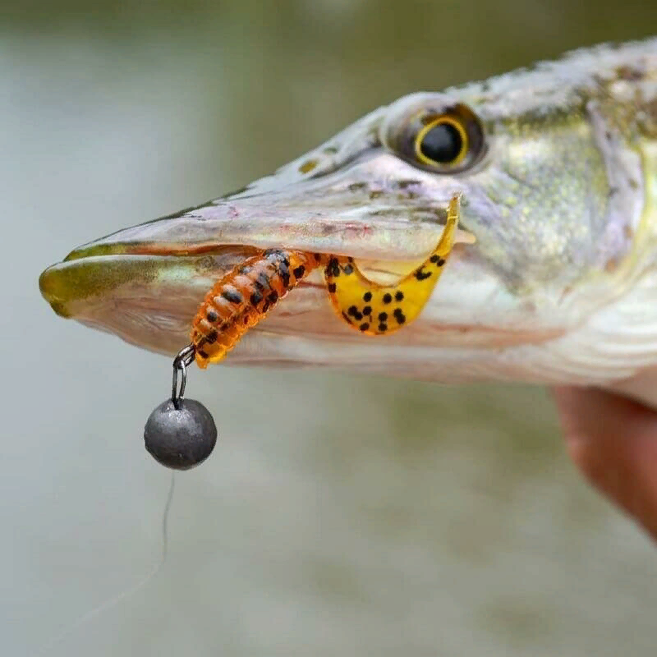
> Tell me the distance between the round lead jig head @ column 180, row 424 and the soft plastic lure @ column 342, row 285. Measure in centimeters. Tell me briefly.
Just about 3.5 cm.
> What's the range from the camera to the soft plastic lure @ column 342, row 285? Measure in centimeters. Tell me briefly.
Approximately 18.1 cm.
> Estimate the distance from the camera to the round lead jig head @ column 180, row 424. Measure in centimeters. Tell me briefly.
Maybe 17.0 cm.
